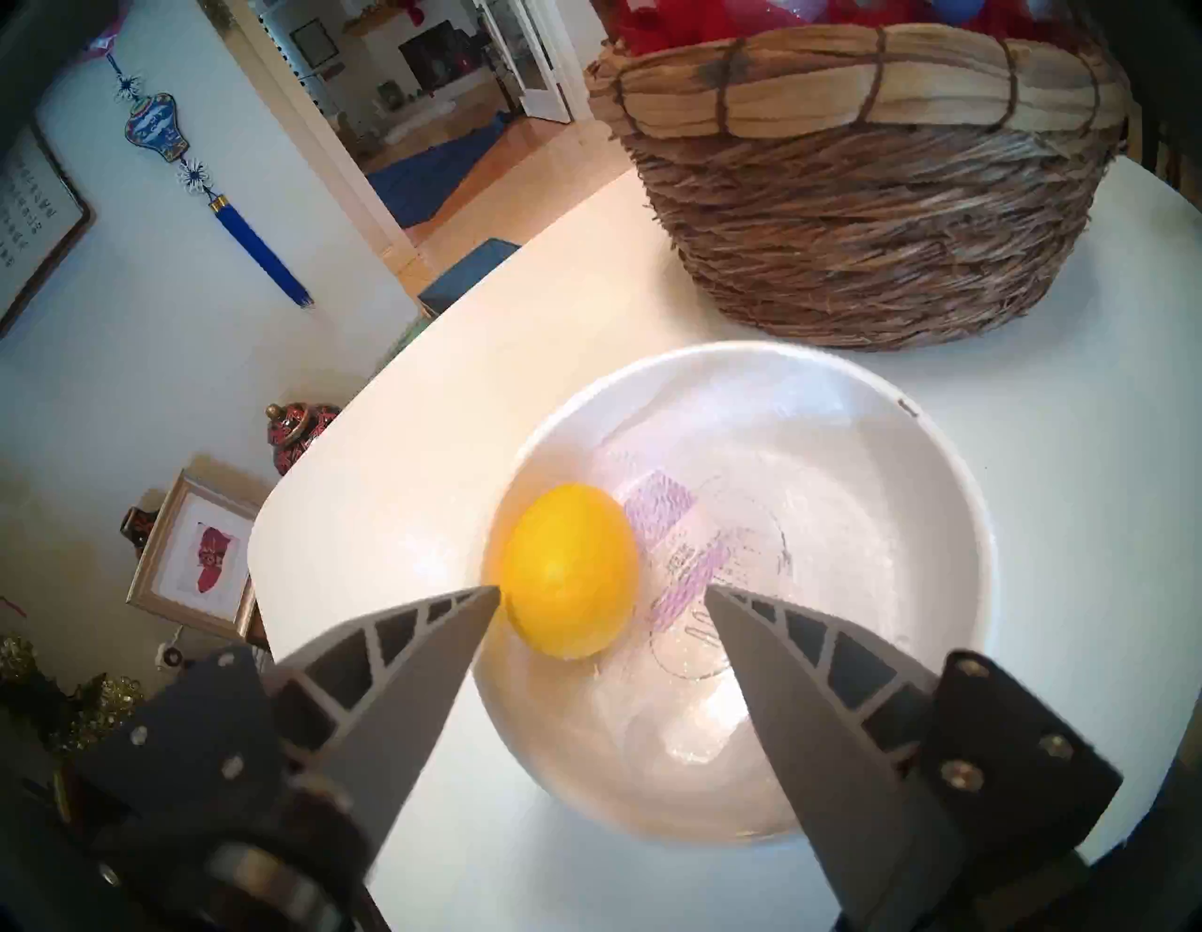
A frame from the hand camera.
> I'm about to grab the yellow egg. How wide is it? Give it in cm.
4.1
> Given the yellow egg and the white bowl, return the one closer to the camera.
yellow egg
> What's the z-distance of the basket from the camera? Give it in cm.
12.5
